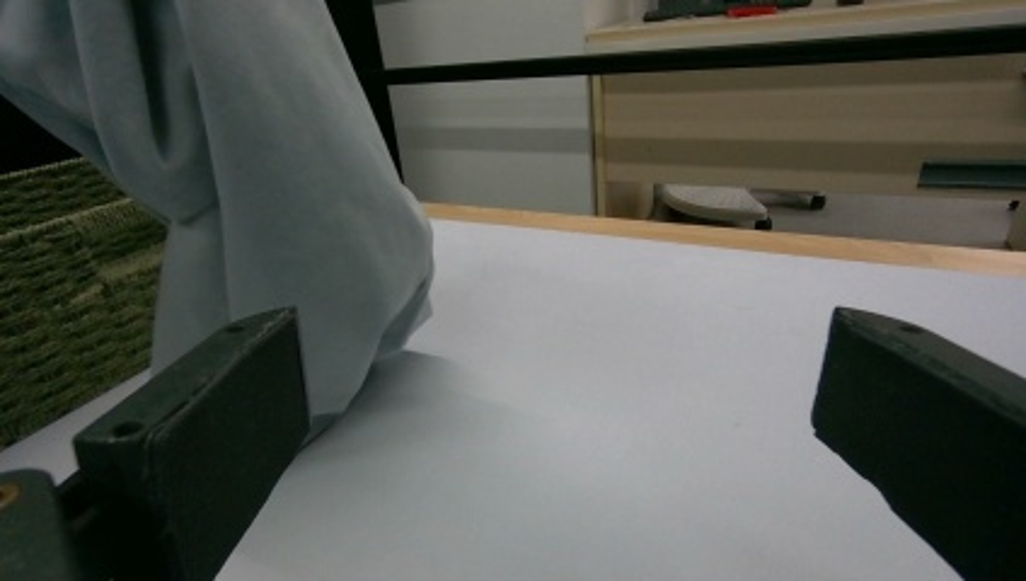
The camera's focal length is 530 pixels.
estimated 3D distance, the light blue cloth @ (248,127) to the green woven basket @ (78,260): 22.9 cm
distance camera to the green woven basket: 34.5 cm
